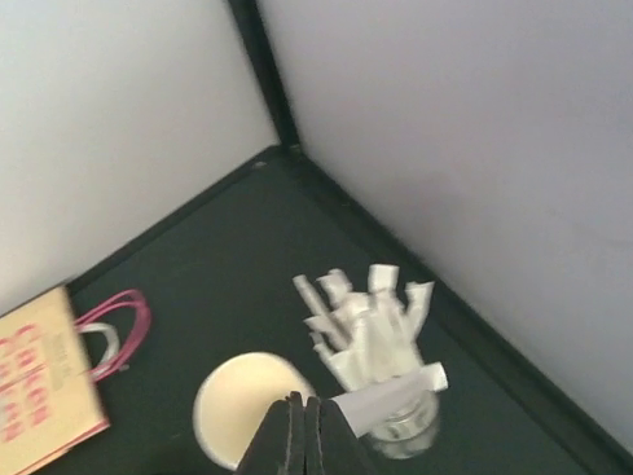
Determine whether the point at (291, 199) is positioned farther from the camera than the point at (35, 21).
Yes

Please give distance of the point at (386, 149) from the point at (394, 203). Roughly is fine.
88 mm

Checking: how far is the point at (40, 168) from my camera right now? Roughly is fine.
562 mm

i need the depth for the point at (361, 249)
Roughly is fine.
605 mm

